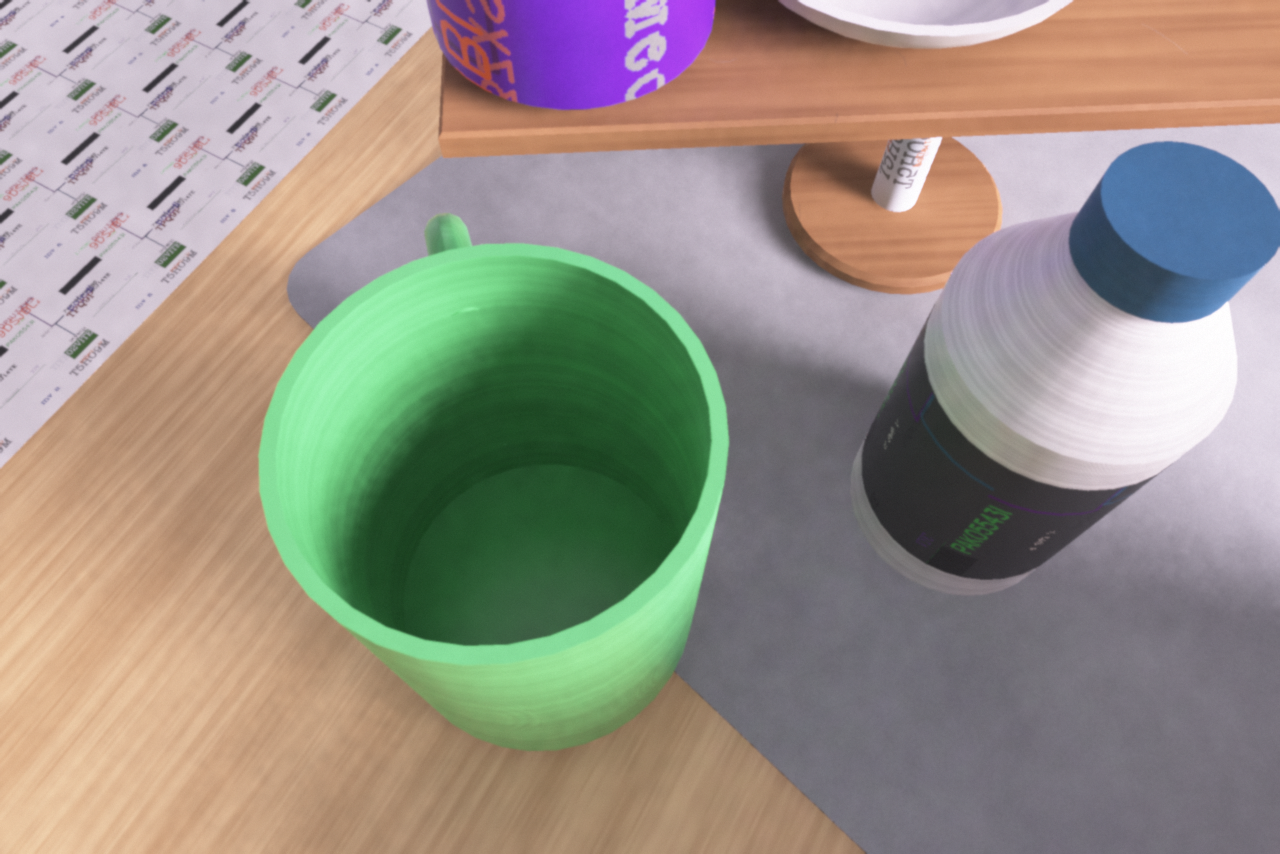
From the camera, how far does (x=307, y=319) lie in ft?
0.971

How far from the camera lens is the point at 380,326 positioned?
18.3 cm

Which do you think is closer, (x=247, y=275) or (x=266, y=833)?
(x=266, y=833)

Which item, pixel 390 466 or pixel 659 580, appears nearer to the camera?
pixel 659 580

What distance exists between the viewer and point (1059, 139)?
0.334m

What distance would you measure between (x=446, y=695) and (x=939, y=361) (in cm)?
12.1

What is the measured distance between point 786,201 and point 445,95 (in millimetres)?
140

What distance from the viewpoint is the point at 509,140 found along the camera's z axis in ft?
0.675

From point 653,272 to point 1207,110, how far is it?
0.524ft

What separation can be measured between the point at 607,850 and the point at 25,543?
0.615 ft

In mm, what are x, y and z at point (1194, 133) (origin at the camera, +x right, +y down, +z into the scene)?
(205, -108, 336)

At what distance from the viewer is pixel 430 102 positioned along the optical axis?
34.2cm

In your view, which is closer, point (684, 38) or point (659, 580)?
point (659, 580)

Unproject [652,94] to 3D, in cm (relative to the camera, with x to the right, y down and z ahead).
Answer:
(0.3, -7.6, 20.9)

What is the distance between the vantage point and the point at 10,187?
3.975ft

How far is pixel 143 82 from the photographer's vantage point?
1300 millimetres

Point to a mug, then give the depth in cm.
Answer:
(503, 483), 26.6 cm

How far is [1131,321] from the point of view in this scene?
16.3cm
